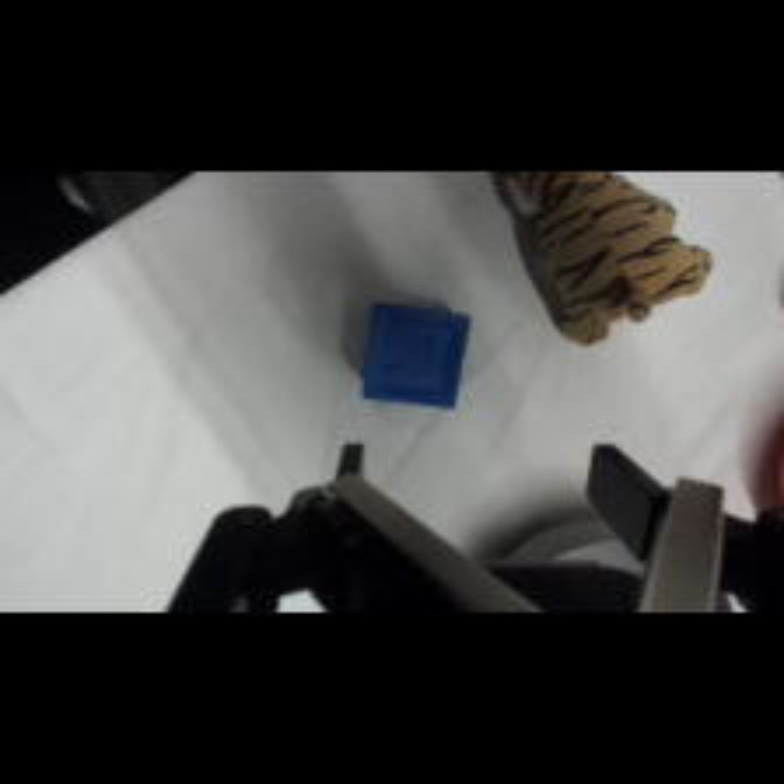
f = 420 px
check: width of the blue cube seen at 414,358 < 120 millimetres?
Yes
